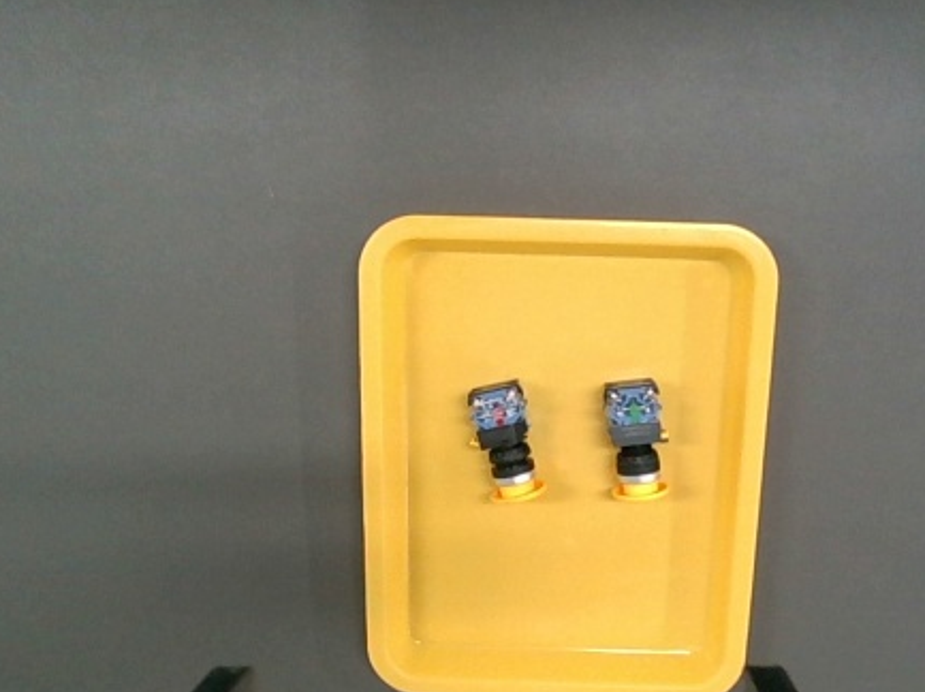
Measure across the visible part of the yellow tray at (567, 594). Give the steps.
Real size ≈ 26.2 cm
Edge pixels: (364, 453), (761, 466)
Apparent size = sqrt((761 - 364)^2 + (466 - 453)^2) = 397 px
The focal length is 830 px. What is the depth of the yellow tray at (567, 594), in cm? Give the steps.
Distance from the camera = focal length * real size / apparent size = 830 * 26.2 / 397 = 54.8 cm
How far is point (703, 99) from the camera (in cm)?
52.0
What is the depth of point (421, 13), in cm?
51.4
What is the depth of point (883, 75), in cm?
51.4
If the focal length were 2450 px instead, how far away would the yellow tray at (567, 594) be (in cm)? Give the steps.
Distance from the camera = focal length * real size / apparent size = 2450 * 26.2 / 397 = 161.7 cm
